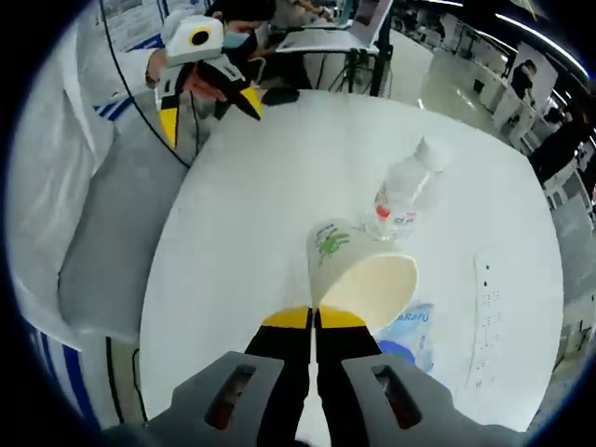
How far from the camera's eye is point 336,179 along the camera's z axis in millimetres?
332

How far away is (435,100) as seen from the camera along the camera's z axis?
1.95 m

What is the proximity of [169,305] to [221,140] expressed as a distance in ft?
1.15

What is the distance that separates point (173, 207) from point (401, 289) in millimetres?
377

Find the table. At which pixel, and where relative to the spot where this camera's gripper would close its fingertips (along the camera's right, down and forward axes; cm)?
(251, 214), offset (-10.0, -6.0, 17.4)

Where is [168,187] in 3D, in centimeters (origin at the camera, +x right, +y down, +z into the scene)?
(-28.2, -6.0, 32.0)

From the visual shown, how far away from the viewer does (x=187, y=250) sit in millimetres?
273

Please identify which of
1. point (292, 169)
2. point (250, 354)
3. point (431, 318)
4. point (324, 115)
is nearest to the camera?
point (250, 354)

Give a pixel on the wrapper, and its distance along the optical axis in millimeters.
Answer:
(407, 331), 204 millimeters

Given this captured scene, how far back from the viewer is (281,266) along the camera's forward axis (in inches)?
10.40

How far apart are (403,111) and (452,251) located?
0.40 metres

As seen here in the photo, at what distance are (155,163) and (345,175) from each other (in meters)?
0.36

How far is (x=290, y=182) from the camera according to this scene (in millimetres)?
329

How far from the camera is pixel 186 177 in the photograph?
341mm

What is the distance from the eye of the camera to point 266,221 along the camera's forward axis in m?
0.30

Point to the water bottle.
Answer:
(402, 196)

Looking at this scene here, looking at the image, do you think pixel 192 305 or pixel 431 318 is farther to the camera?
pixel 192 305

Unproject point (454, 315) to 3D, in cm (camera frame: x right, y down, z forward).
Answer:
(23.1, 15.5, 21.8)

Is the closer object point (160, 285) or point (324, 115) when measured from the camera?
point (160, 285)

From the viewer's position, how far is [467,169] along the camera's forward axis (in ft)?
1.17
